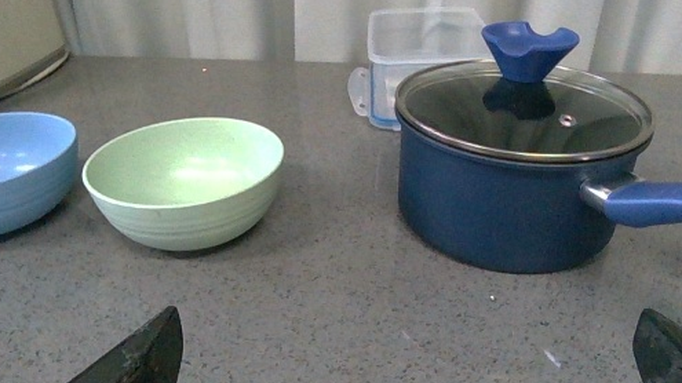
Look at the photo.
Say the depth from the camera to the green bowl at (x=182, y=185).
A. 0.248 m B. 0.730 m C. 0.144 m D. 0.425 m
D
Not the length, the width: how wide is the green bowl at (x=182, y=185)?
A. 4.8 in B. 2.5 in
A
